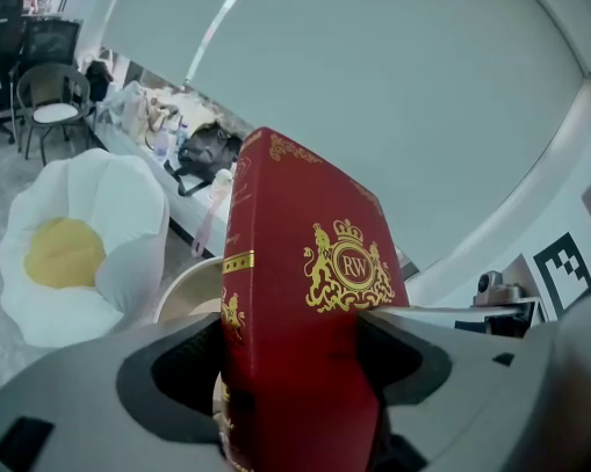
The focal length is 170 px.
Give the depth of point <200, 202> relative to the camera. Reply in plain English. The depth is 79.8 centimeters.
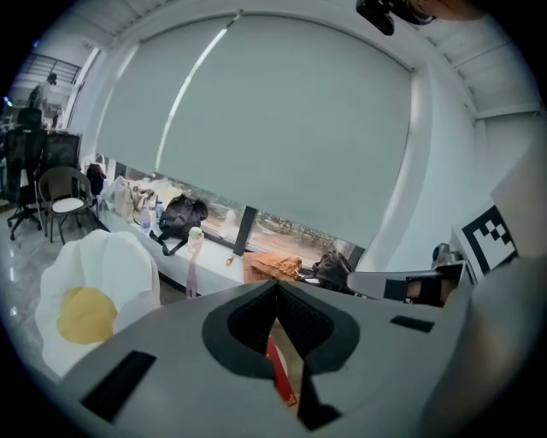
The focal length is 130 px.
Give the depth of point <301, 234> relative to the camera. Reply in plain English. The depth is 108.9 centimeters.
